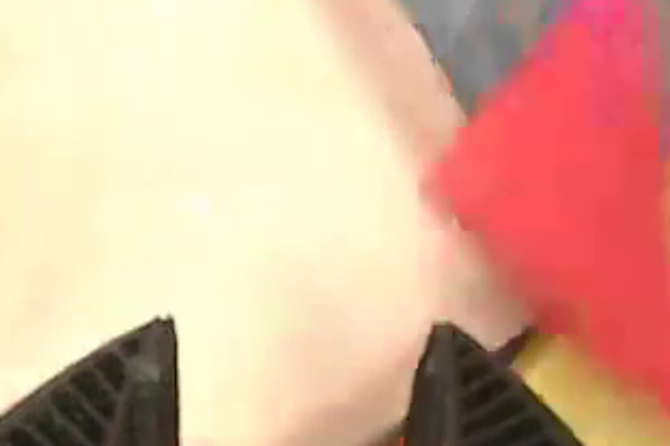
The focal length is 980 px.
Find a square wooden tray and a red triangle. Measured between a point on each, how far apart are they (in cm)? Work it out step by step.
Square wooden tray: pixel (100, 82), depth ≈ 17.8 cm
Red triangle: pixel (569, 136), depth ≈ 18.9 cm
Gap across the image ≈ 9.0 cm
Depth gap = 18.9 - 17.8 = 1.1 cm
Total distance = sqrt(gap across the image^2 + depth gap^2) = sqrt(9.0^2 + 1.1^2) = 9.1 cm
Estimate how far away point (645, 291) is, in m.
0.19
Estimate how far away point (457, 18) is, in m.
0.19
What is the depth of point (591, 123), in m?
0.19
